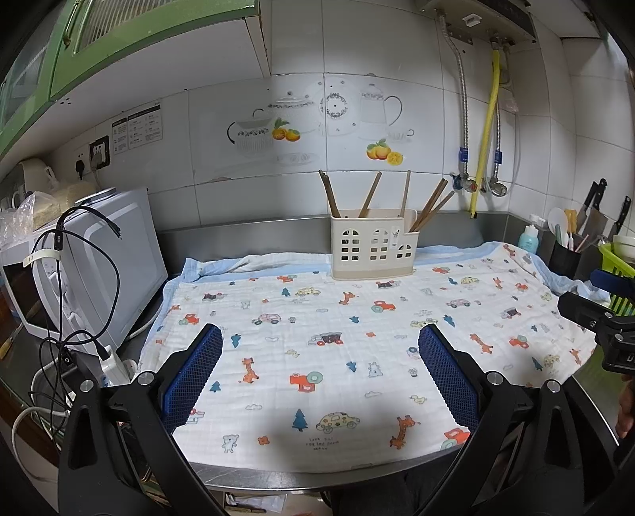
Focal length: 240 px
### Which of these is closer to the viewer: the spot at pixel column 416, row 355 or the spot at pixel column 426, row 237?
spot at pixel column 416, row 355

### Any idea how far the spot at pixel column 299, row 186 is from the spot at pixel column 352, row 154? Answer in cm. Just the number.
15.1

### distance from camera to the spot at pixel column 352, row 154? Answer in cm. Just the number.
55.7

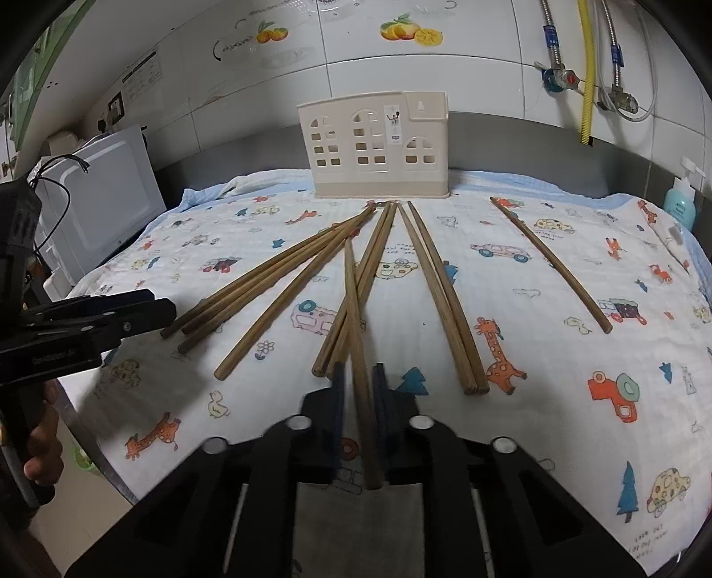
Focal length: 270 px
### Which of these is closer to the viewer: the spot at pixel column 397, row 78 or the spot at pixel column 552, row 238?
spot at pixel column 552, row 238

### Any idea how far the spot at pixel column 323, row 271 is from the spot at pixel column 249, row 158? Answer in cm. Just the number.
39.2

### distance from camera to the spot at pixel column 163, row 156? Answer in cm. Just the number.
50.3

